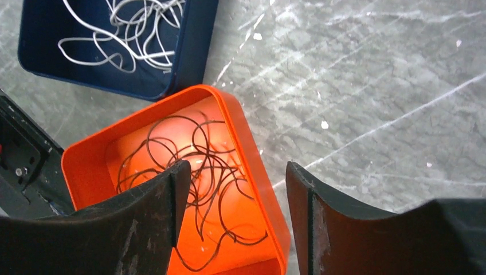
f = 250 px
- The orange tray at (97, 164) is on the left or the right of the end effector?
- left
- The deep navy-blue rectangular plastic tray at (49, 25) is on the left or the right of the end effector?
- left
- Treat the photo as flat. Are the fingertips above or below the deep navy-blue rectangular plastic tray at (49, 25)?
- below
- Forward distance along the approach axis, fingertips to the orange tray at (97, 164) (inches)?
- about 3.0 inches
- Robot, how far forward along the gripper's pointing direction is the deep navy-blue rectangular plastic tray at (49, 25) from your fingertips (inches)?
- about 7.5 inches
